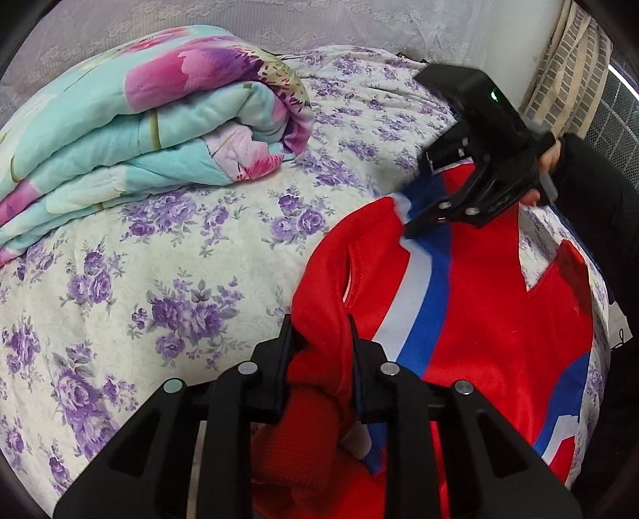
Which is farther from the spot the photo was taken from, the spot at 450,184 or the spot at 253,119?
spot at 450,184
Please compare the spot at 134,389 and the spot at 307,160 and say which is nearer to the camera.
spot at 134,389
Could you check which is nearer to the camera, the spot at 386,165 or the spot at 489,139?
spot at 489,139
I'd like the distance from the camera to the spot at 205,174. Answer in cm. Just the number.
16.8
